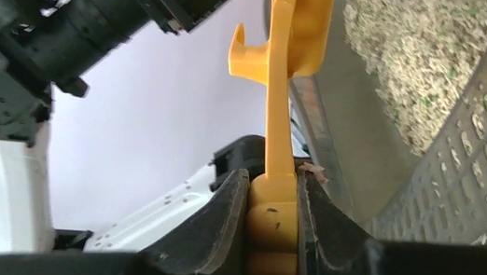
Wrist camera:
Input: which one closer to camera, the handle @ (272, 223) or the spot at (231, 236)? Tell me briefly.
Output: the spot at (231, 236)
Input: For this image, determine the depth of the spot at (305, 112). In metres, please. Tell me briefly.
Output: 0.348 m from the camera.
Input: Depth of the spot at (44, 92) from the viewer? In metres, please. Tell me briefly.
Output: Close to 0.377 m.
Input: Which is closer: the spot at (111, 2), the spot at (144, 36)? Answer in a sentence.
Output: The spot at (111, 2) is nearer.
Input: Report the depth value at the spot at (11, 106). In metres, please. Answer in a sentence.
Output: I'd estimate 0.367 m.
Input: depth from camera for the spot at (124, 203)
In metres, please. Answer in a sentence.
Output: It's roughly 0.809 m from the lens.
